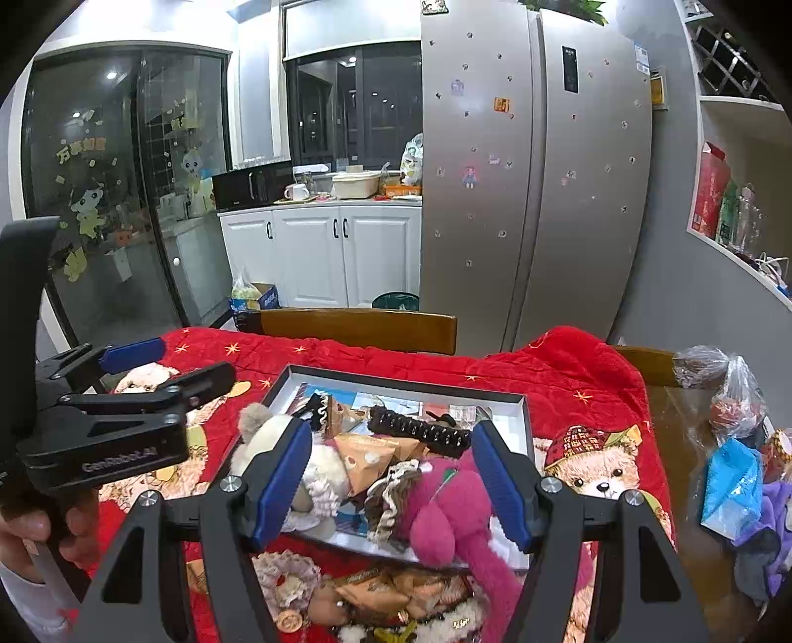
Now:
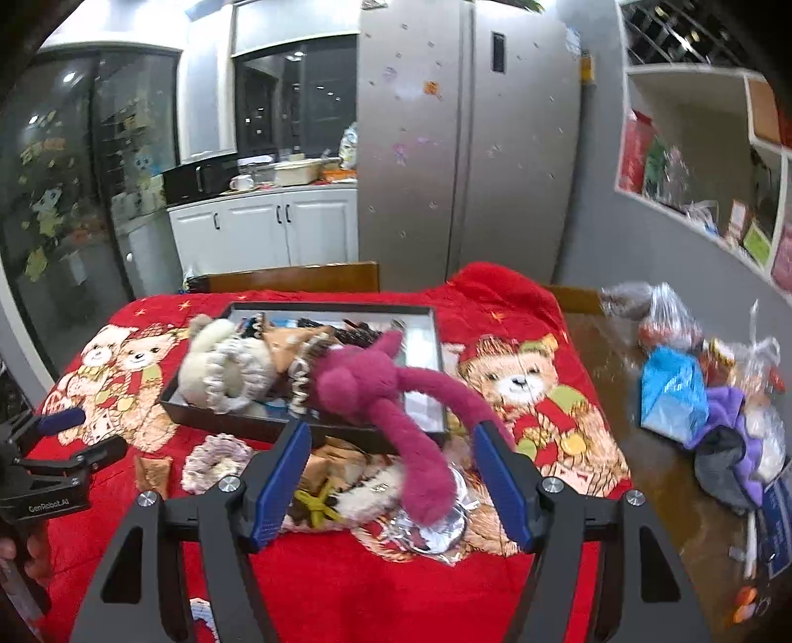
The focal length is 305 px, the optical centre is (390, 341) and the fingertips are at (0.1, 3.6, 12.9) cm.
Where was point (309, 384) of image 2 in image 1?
[396, 524]
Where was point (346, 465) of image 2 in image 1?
[428, 599]
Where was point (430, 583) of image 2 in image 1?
out of view
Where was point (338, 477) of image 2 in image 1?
[417, 606]
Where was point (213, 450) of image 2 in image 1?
[278, 568]
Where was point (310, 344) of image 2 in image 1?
[398, 479]
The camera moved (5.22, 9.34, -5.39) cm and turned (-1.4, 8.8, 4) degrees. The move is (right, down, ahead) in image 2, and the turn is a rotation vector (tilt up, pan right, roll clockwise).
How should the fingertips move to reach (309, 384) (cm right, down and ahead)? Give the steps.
In image 1: (396, 524)
Lens distortion: too large to triangulate
Depth by eye ≈ 24.9 cm
Right of the camera ≈ -6.8 cm
Down from the camera ≈ 3.6 cm
From the fingertips = (right, down, depth) - fingertips = (-6.8, 3.6, 24.9) - (0.1, 3.6, 12.9) = (-6.9, 0.0, 12.0) cm
Would the fingertips close on that exact spot? no
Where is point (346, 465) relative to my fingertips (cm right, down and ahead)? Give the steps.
In image 1: (428, 599)
Lens distortion: too large to triangulate
Depth by eye ≈ 23.3 cm
Right of the camera ≈ -3.6 cm
Down from the camera ≈ 10.2 cm
From the fingertips = (right, down, depth) - fingertips = (-3.6, 10.2, 23.3) - (0.1, 3.6, 12.9) = (-3.7, 6.6, 10.4) cm
Would the fingertips close on that exact spot? no
